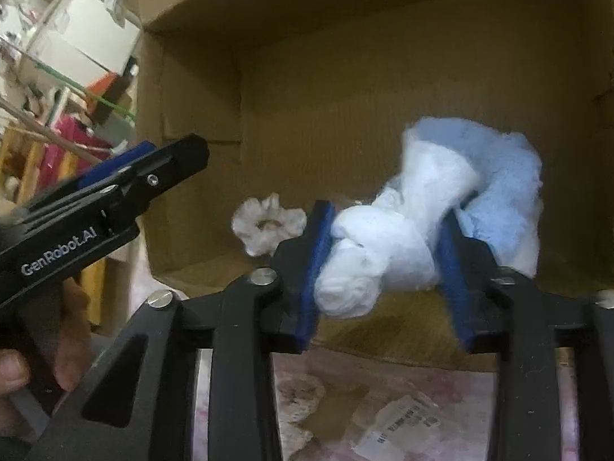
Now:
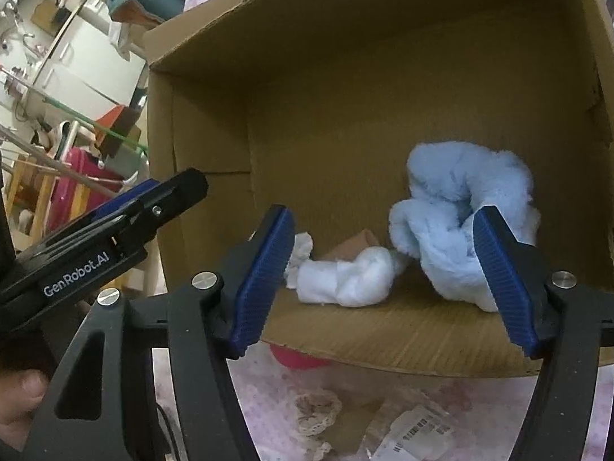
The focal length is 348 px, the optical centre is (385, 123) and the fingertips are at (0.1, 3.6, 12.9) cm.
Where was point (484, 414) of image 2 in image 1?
[474, 407]
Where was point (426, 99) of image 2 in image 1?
[429, 74]
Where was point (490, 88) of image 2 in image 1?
[498, 67]
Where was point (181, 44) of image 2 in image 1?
[176, 3]
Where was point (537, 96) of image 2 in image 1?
[547, 78]
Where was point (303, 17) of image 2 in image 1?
out of view
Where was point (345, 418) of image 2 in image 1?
[327, 404]
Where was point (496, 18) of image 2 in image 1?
out of view
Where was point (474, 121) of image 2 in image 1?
[479, 100]
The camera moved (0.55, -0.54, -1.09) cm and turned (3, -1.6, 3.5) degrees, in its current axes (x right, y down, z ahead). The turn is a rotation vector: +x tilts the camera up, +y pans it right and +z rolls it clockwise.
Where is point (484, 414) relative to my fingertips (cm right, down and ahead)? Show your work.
Same point in image 1: (474, 407)
Lens distortion: large, but it has little effect on this depth
Corrected for the turn = (474, 407) rotated by (-3, 1.6, -3.5) degrees = (508, 435)
Disparity in x = 508 - 484 = 24 px
Pixels from centre = 508 - 385 = 123 px
Depth = (focal length * move right - pixels from centre * move ahead) / disparity = (348 * 0.55 - 123 * (-1.09)) / 24 = (191.4 - (-134.07)) / 24 = 325.47 / 24 = 13.6 cm
Right of the camera ≈ 5.5 cm
Down from the camera ≈ 16.1 cm
From the fingertips = (right, down, depth) - fingertips = (5.5, 16.1, 13.6) - (0.1, 3.6, 12.9) = (5.4, 12.5, 0.7) cm
Between the fingers? no
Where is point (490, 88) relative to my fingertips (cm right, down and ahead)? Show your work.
Same point in image 1: (498, 67)
Lens distortion: small
Corrected for the turn = (498, 67) rotated by (-3, 1.6, -3.5) degrees = (505, 78)
Disparity in x = 505 - 490 = 15 px
Pixels from centre = 505 - 385 = 120 px
Depth = (focal length * move right - pixels from centre * move ahead) / disparity = (348 * 0.55 - 120 * (-1.09)) / 15 = (191.4 - (-130.8)) / 15 = 322.2 / 15 = 21.5 cm
Right of the camera ≈ 6.7 cm
Down from the camera ≈ -2.3 cm
From the fingertips = (right, down, depth) - fingertips = (6.7, -2.3, 21.5) - (0.1, 3.6, 12.9) = (6.6, -5.9, 8.6) cm
Between the fingers? no
